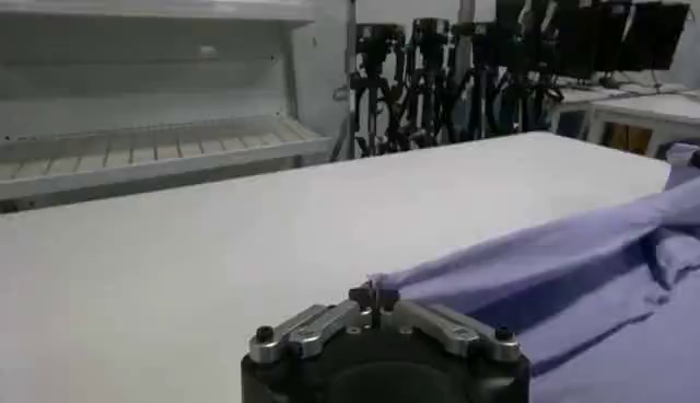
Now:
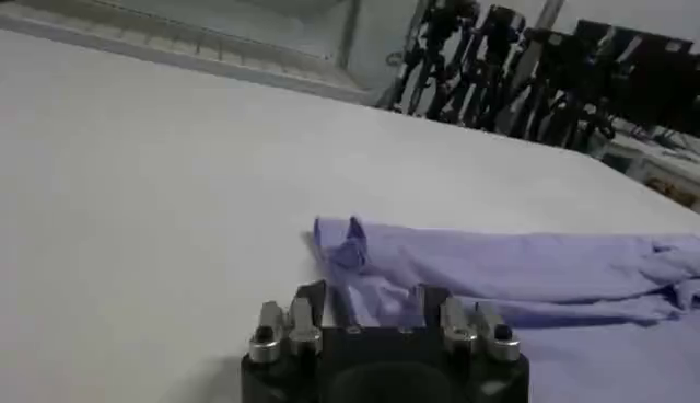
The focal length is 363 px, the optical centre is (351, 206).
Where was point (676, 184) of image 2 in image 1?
[629, 122]
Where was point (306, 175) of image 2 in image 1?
[301, 270]
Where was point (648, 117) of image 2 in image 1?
[586, 70]
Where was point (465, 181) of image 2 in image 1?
[444, 213]
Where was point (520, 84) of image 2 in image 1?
[462, 78]
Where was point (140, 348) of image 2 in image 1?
out of view
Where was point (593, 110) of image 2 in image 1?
[536, 76]
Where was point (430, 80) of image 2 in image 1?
[380, 105]
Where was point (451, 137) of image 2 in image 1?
[417, 163]
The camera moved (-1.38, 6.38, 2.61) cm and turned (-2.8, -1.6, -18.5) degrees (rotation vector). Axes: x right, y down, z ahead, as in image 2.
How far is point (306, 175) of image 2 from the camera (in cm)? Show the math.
Match in image 1: (301, 270)
Lens distortion: small
Corrected for the turn = (301, 270) rotated by (2.8, 1.6, 18.5) degrees = (297, 235)
Shift in y = 235 - 175 = 60 px
Pixels from centre = 235 - 206 = 29 px
Depth = (focal length * move down - pixels from centre * move ahead) / shift = (363 * 6.38 - 29 * 2.61) / 60 = (2315.94 - 75.69) / 60 = 2240.25 / 60 = 37.3 cm
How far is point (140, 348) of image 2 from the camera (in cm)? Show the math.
Match in image 1: out of view, so can't triangulate
Depth by eye: about 16.9 cm
